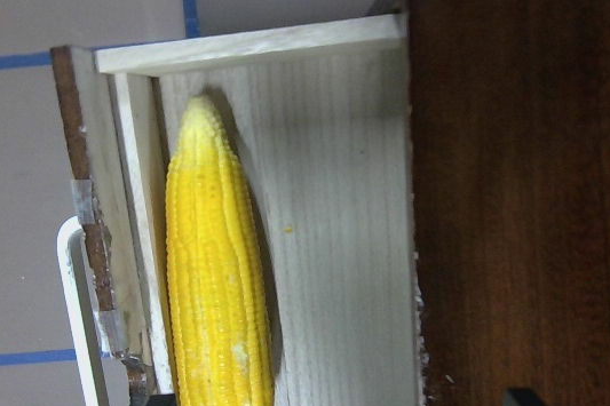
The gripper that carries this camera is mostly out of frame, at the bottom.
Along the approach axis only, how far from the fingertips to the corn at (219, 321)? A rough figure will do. around 0.11 meters
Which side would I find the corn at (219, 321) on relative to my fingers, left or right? left
